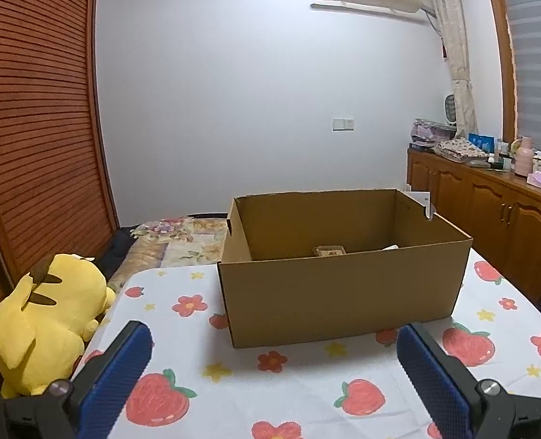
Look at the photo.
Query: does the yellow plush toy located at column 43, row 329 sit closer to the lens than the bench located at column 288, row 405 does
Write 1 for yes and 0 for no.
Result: 0
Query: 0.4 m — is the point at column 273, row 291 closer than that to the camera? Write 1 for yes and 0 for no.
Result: 1
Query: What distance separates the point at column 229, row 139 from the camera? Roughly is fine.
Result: 2.1 m from the camera.
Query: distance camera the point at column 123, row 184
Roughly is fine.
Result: Estimated at 2.1 m.
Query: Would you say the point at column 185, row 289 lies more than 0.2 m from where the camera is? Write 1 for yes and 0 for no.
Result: 1
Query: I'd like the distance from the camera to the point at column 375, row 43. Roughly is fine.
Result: 1.9 m or so.
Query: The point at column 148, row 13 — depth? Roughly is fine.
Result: Estimated at 1.7 m.
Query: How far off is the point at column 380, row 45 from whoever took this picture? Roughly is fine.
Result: The camera is 1.9 m from the point at column 380, row 45.
